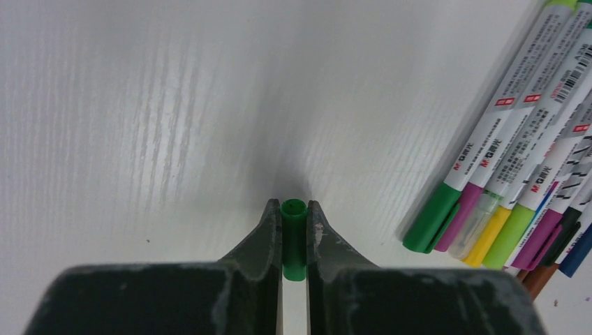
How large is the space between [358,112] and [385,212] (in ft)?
0.192

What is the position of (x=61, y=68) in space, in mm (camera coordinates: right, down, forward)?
(-95, -40, 119)

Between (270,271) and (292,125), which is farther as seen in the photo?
(292,125)

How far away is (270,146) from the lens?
5.60 inches

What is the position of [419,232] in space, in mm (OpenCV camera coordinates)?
(65, 34, 163)

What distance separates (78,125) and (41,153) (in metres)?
0.021

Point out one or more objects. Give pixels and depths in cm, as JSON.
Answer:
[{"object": "loose green pen cap", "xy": [294, 241], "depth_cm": 12.7}]

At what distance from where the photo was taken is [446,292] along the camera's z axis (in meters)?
0.032

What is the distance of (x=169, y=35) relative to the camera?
12.0 cm

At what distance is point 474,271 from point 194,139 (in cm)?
12.5

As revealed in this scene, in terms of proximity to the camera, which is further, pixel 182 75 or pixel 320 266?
pixel 182 75

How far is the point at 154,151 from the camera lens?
5.32 inches

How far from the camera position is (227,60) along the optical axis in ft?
0.416

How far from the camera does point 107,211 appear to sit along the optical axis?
0.463 feet

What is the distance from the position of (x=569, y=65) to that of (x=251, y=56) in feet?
0.487

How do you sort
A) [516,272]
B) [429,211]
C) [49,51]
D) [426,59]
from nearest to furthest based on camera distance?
[49,51] < [426,59] < [429,211] < [516,272]

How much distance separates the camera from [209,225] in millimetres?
152

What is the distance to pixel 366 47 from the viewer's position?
133mm
